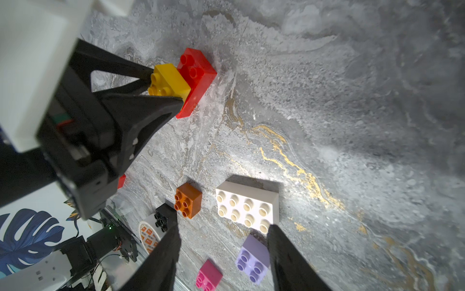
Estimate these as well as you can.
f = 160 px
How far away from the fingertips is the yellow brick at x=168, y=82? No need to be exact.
About 13cm.
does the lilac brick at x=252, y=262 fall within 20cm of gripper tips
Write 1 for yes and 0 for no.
1
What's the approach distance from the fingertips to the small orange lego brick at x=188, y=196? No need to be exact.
About 10cm.
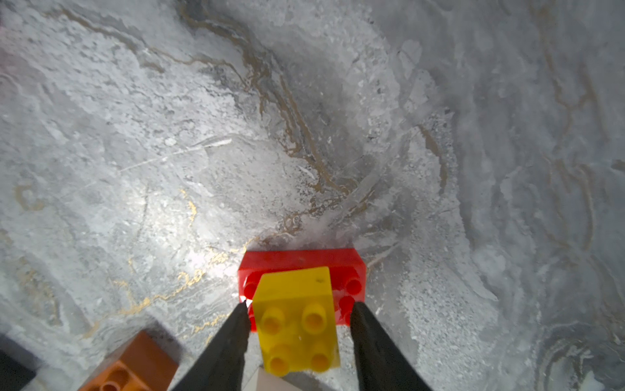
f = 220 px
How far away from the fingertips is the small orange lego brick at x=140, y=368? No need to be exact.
About 10cm.
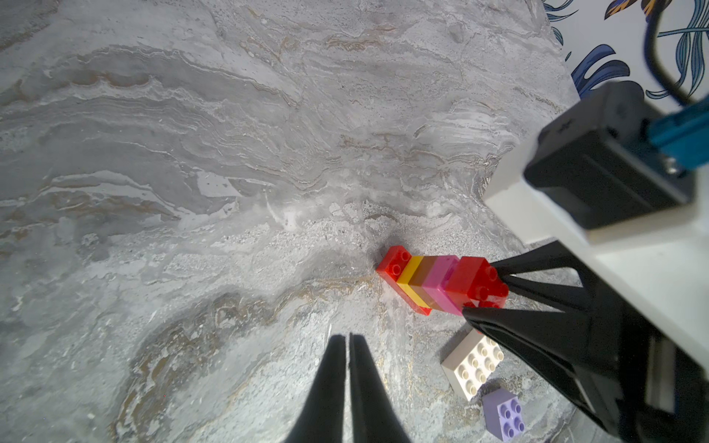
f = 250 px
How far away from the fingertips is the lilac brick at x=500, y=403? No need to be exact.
About 27cm.
